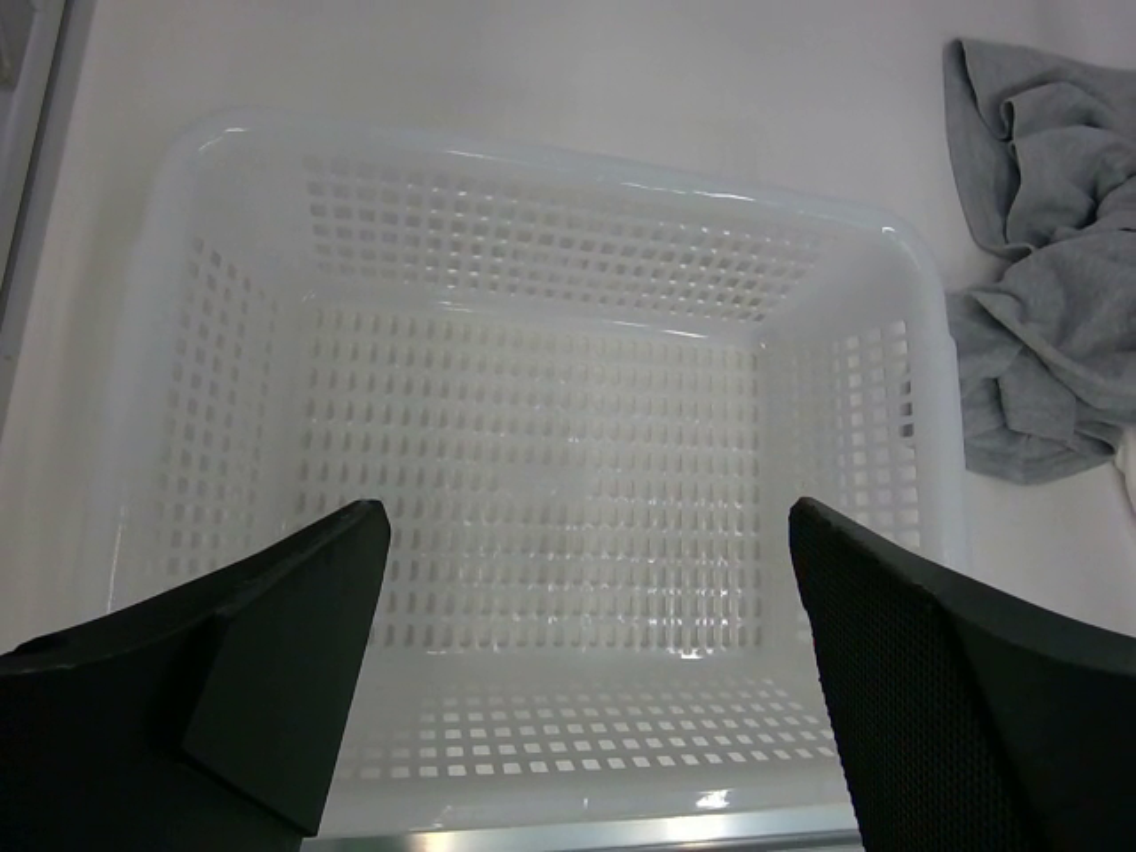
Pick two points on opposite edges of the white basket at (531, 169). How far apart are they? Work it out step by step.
Actual size ≈ 35.1 cm
Opposite edges: (97, 454), (963, 557)
Size in pixels = √((963 - 97)² + (557 - 454)²) = 872 px
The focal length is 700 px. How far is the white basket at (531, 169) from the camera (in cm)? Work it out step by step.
Depth = focal length × actual size / size in pixels = 700 × 35.1 / 872 = 28.2 cm
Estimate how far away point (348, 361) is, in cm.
35.8
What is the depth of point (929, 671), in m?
0.088
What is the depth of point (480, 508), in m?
0.362
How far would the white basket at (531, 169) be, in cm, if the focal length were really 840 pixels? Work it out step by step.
Depth = focal length × actual size / size in pixels = 840 × 35.1 / 872 = 33.8 cm
